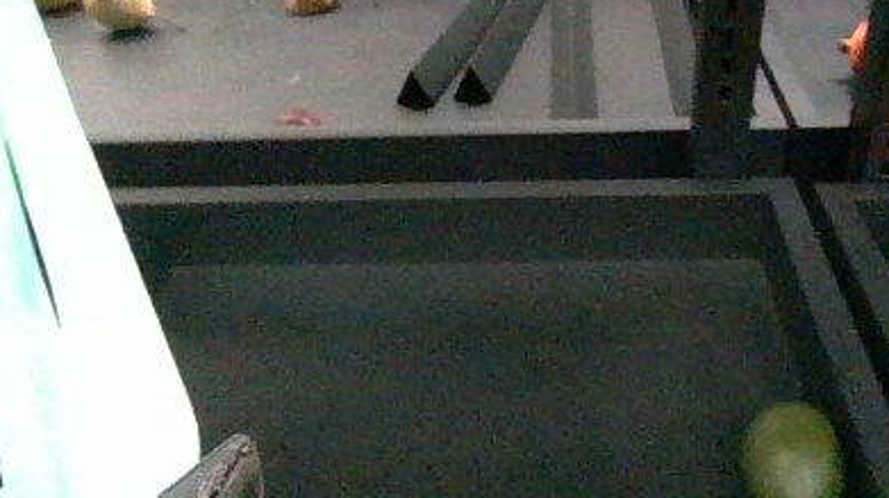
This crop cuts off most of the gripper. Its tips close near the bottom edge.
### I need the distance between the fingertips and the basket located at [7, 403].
39.9 centimeters

